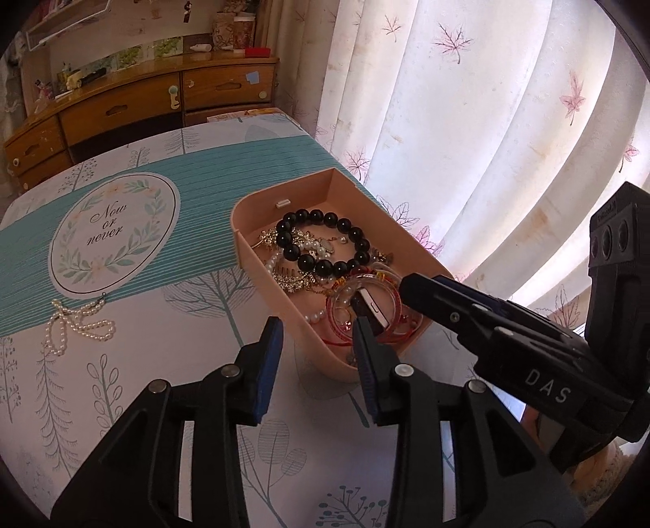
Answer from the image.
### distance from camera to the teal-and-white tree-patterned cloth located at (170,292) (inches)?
Somewhere near 7.5in.

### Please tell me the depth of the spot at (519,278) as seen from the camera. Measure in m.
Depth: 0.234m.

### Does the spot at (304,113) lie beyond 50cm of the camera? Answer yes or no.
yes

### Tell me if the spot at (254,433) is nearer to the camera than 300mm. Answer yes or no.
yes

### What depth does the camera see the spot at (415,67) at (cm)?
I'd say 29.0cm.

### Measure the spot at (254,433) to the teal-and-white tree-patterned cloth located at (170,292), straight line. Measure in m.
approx 0.136m

